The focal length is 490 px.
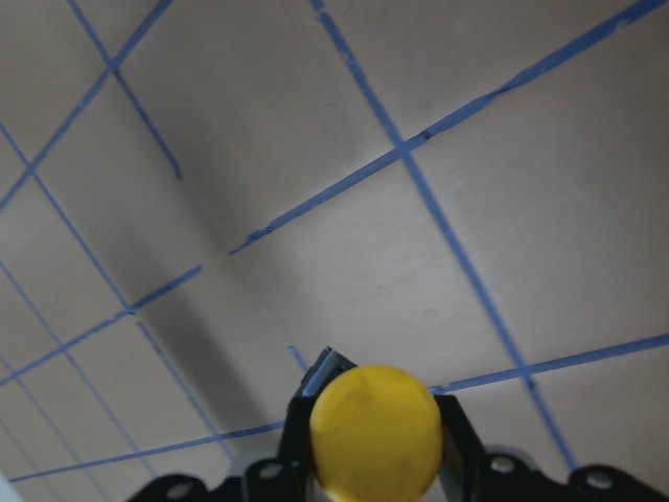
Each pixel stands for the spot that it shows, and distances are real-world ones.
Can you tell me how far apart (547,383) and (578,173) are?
20.5 centimetres

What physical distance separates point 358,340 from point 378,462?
407mm

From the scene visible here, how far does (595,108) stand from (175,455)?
803 millimetres

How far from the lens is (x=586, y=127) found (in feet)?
1.162

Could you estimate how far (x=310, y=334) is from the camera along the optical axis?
0.565 m

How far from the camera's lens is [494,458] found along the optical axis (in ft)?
0.376

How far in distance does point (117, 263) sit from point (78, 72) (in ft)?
0.820

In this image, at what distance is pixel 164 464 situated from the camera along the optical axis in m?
0.859

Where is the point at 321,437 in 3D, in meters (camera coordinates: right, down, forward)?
(-0.004, 0.052, 0.135)

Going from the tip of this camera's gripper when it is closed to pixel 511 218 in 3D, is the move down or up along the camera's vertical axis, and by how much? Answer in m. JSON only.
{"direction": "up", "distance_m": 0.087}

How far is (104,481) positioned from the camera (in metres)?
1.004

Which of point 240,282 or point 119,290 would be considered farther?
point 119,290

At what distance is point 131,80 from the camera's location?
0.520 metres

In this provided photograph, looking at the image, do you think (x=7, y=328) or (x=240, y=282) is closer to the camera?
(x=240, y=282)

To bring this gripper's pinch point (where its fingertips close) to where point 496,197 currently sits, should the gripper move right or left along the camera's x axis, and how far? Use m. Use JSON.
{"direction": "right", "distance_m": 0.121}

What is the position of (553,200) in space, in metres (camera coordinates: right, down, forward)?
(0.173, -0.042, 0.386)

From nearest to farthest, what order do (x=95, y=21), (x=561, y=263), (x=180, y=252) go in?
(x=561, y=263) → (x=95, y=21) → (x=180, y=252)

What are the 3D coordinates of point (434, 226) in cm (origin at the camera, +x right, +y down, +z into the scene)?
(8.9, -2.4, 44.0)

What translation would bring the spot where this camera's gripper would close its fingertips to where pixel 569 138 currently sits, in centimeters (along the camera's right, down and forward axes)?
(16.2, -14.3, 20.2)

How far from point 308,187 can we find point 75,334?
21.72 inches

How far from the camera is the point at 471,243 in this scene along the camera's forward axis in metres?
0.431

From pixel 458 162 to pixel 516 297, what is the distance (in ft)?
0.437

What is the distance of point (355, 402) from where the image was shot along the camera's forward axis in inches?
5.46

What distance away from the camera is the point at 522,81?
0.360m

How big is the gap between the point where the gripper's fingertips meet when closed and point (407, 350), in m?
0.362

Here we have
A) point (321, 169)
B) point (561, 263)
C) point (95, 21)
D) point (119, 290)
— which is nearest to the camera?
point (561, 263)

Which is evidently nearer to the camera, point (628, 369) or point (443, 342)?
point (628, 369)
